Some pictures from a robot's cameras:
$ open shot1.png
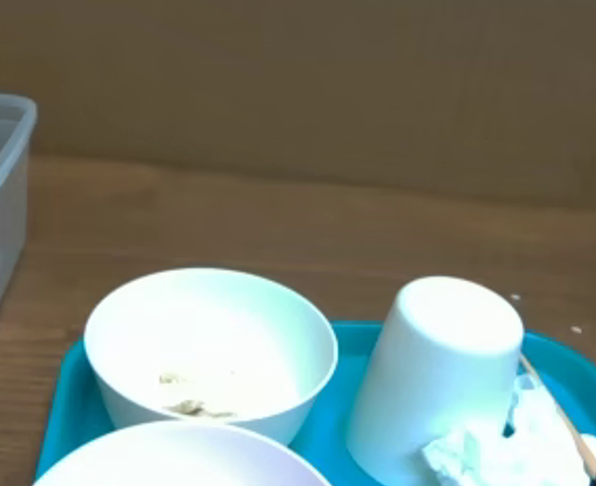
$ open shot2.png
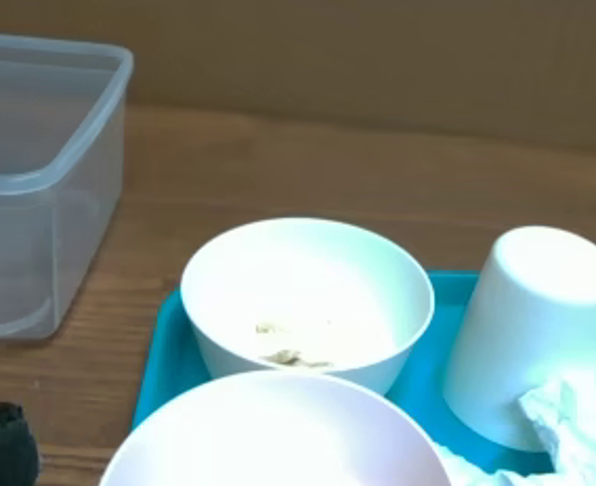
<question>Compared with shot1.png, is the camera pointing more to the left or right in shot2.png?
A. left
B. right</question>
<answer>A.</answer>
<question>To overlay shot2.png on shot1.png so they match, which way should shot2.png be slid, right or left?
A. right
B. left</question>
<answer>B.</answer>
